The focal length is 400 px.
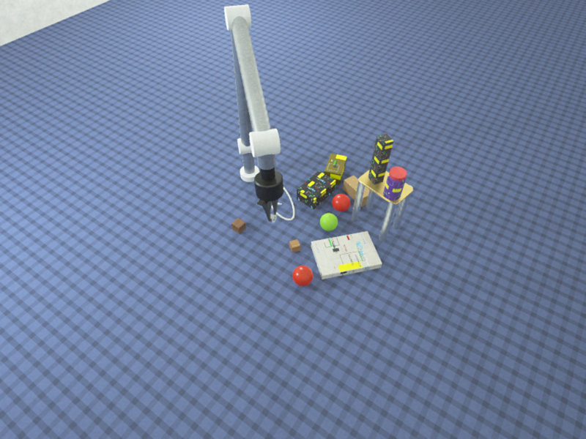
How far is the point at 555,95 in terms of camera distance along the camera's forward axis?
7.524 ft

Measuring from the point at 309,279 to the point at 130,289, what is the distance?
25.61 inches

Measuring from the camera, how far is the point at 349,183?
1.74m

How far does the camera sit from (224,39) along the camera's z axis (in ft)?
8.76

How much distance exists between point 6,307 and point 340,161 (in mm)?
1402

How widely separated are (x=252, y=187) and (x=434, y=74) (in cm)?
141.7

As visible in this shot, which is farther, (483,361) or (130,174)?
(130,174)

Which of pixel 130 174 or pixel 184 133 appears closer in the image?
pixel 130 174

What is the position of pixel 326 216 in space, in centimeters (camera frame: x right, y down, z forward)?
(13.3, -1.0, 160.2)

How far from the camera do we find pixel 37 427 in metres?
1.16

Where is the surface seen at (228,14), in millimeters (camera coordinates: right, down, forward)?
(-188, -604, 1180)

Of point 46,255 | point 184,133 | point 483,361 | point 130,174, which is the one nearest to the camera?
point 483,361

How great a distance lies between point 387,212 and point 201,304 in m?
0.75

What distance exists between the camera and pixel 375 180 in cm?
147.3

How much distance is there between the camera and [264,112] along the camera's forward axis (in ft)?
3.54

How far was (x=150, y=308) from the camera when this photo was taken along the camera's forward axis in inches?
55.38

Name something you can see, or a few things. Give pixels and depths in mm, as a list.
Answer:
- box (380,158): 1391 mm
- book (345,254): 1531 mm
- jar (395,183): 1369 mm

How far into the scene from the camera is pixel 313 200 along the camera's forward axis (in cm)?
166.8
